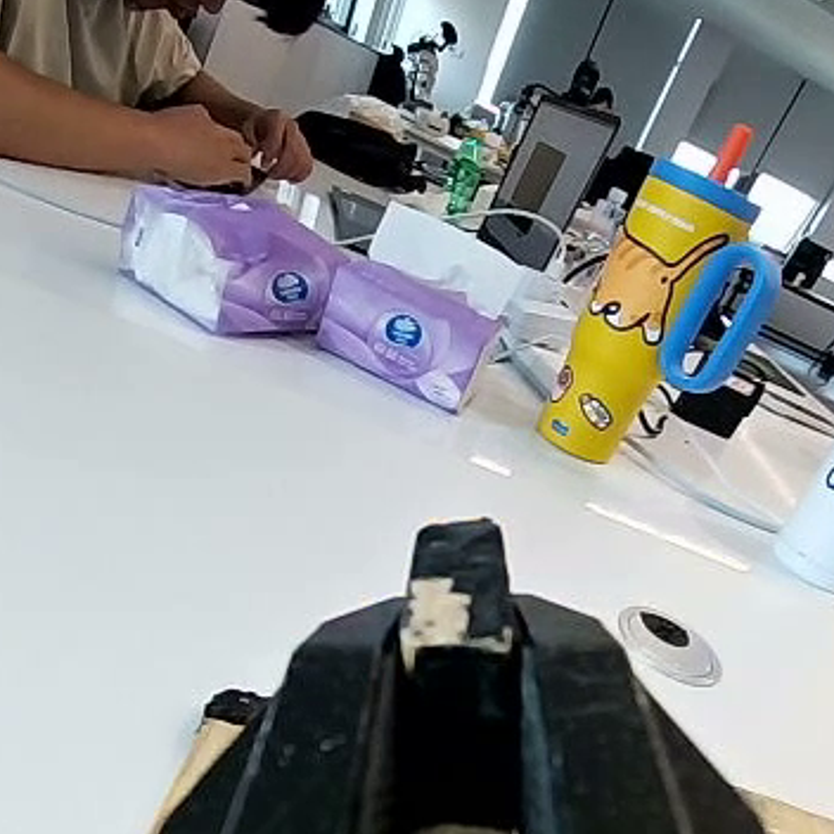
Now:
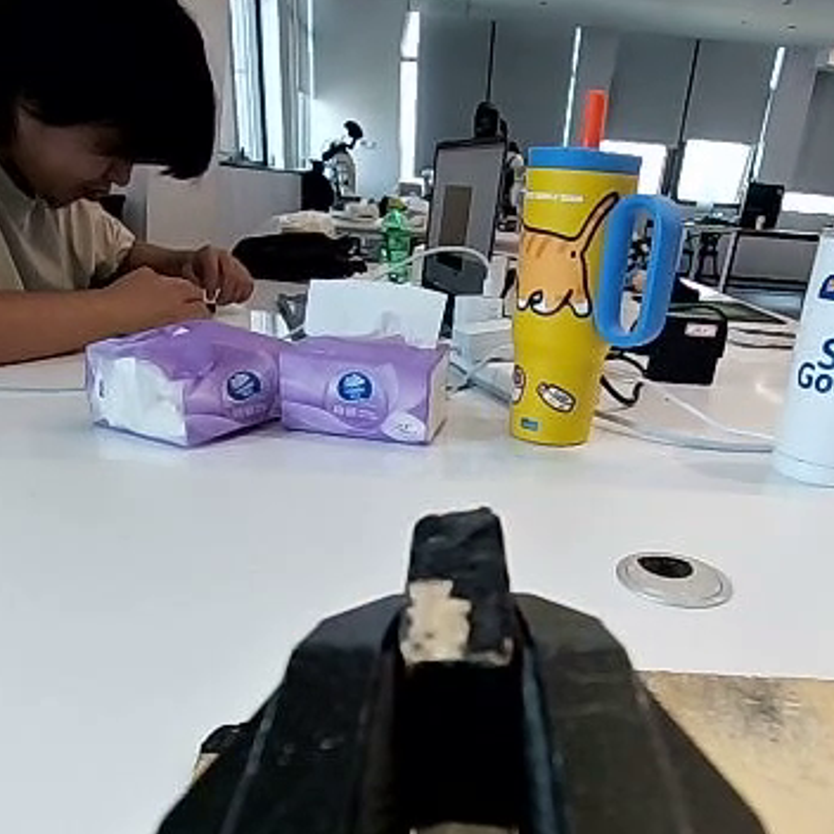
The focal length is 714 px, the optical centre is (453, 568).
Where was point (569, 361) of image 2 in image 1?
[621, 381]
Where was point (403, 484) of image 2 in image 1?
[427, 452]
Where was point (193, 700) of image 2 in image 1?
[180, 637]
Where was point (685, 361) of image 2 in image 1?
[713, 408]
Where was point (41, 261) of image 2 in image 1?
[97, 59]
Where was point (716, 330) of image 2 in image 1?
[753, 390]
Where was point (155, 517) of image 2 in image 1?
[169, 406]
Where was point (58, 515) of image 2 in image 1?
[64, 368]
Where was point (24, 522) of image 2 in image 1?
[27, 365]
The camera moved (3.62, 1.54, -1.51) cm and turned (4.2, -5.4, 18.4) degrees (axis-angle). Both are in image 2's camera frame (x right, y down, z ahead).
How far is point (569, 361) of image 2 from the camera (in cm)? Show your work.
Same point in image 1: (621, 381)
Lens distortion: small
Corrected for the turn = (621, 381) rotated by (-4.2, 5.4, -18.4) degrees = (628, 378)
Shift in x = 628 - 569 = 59 px
Pixels from centre = 628 - 453 = 175 px
Depth = (focal length * move right - pixels from centre * move ahead) / shift = (714 * 3.62 - 175 * (-1.51)) / 59 = (2584.68 - (-264.25)) / 59 = 2848.93 / 59 = 48.3 cm
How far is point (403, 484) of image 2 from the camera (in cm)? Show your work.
Same point in image 1: (427, 452)
Lens distortion: small
Corrected for the turn = (427, 452) rotated by (-4.2, 5.4, -18.4) degrees = (466, 508)
Shift in x = 466 - 403 = 63 px
Pixels from centre = 466 - 453 = 13 px
Depth = (focal length * move right - pixels from centre * move ahead) / shift = (714 * 3.62 - 13 * (-1.51)) / 63 = (2584.68 - (-19.63)) / 63 = 2604.31 / 63 = 41.3 cm
